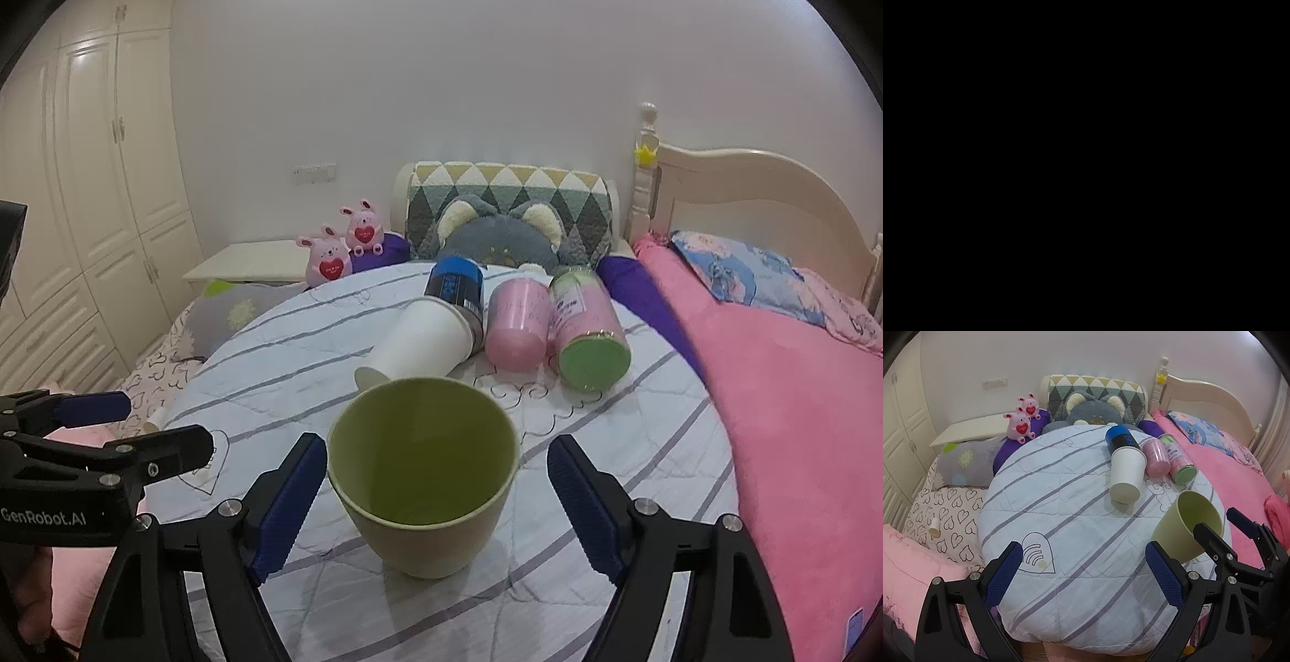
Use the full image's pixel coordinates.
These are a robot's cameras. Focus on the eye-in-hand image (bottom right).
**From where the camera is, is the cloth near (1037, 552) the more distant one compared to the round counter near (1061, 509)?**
nope

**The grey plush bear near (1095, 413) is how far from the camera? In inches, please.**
32.2 inches

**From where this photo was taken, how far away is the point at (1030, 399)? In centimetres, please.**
71.7 centimetres

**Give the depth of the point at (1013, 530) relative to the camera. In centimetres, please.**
22.0 centimetres

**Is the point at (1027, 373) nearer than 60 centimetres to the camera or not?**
nope

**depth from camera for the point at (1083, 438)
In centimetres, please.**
40.1 centimetres

